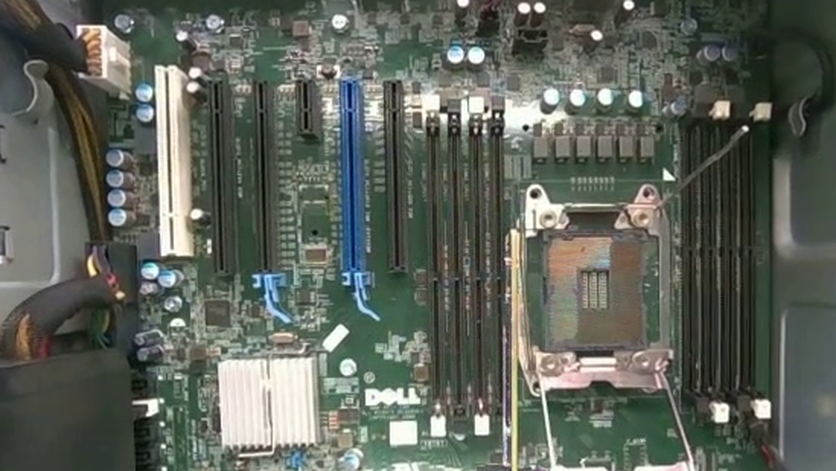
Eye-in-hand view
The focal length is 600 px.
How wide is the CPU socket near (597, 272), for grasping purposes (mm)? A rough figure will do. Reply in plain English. It's about 71 mm across.
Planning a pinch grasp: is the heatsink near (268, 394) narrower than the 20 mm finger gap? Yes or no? no
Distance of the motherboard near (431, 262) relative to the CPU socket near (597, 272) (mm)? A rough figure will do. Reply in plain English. ~81 mm
